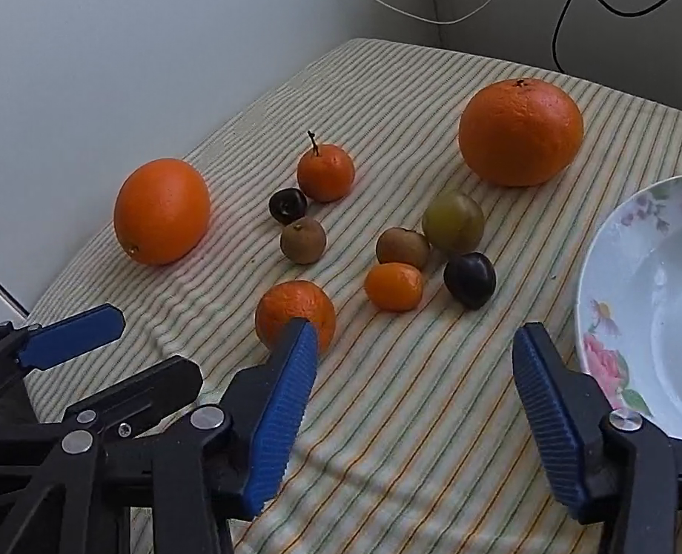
Prompt: So how far away from us is the striped counter at (408, 524) in this picture? Measure in centimetres. (Use None if it's out of view.)
Response: about 16.8 centimetres

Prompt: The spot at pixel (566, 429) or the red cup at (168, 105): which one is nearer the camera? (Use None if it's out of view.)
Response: None

